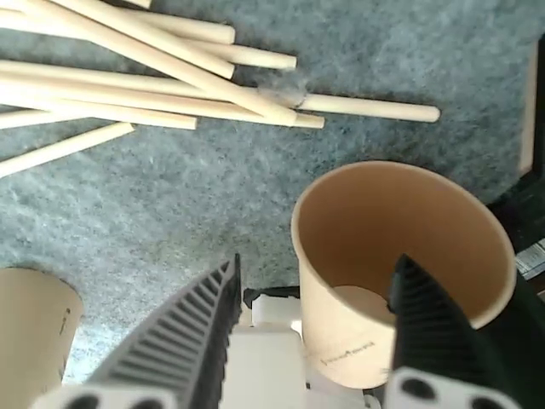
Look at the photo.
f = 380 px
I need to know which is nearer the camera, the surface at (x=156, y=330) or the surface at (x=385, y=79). the surface at (x=156, y=330)
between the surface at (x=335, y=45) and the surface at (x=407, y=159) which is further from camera the surface at (x=407, y=159)
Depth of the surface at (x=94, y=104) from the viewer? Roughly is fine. roughly 14 centimeters
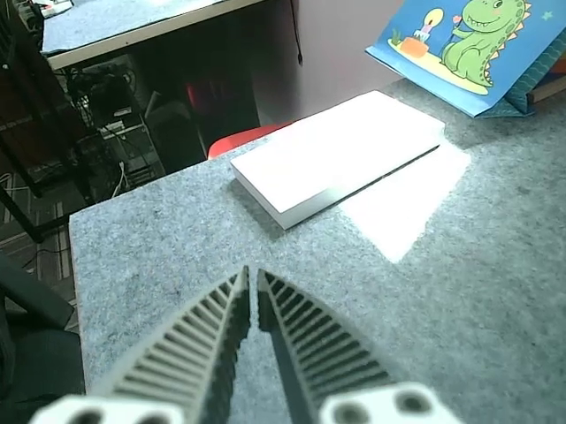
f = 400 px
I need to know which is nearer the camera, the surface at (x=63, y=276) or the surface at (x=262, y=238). the surface at (x=262, y=238)
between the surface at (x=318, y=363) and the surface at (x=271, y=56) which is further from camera the surface at (x=271, y=56)
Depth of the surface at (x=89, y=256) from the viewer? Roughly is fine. roughly 36 centimeters
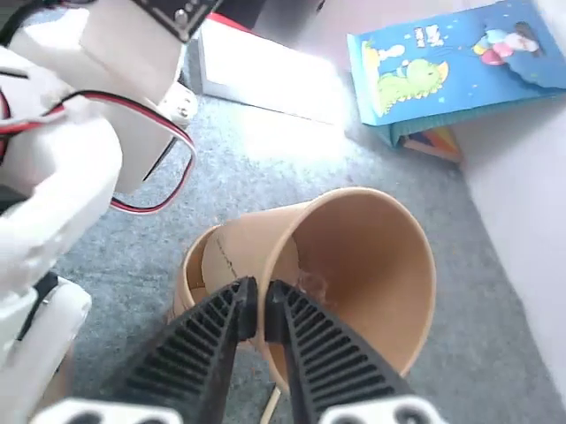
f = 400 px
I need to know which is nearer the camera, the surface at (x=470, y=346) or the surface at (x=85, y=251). the surface at (x=85, y=251)
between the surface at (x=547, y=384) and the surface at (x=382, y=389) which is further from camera the surface at (x=547, y=384)
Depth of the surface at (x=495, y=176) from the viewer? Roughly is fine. roughly 57 centimeters
